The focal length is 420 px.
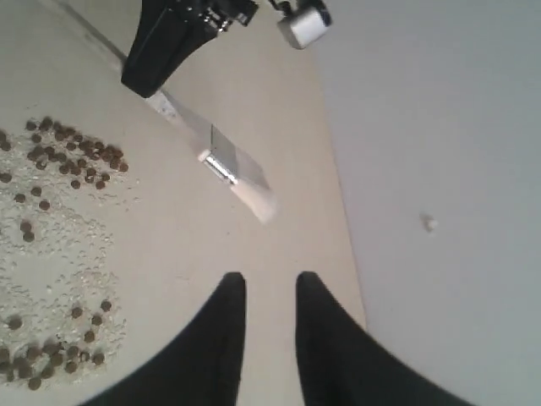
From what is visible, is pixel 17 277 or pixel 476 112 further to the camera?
pixel 476 112

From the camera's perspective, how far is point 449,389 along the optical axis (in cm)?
46.2

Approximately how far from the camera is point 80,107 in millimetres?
420

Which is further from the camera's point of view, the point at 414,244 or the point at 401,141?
the point at 401,141

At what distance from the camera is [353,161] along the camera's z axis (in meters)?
0.690

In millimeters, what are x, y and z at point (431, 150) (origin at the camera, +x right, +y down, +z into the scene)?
(224, -50, 577)

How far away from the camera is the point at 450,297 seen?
496 millimetres

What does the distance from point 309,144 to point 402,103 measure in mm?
157

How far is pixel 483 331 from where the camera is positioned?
45.2cm

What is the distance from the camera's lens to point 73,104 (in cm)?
41.7

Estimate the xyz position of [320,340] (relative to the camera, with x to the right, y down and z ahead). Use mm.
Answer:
(10, 30, 81)

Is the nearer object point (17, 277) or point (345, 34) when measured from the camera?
point (17, 277)

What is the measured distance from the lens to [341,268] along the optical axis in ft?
1.944

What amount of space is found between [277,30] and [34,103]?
1.769 feet

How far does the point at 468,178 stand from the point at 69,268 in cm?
45.5

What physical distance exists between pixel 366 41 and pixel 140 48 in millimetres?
582

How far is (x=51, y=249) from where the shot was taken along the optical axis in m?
0.337
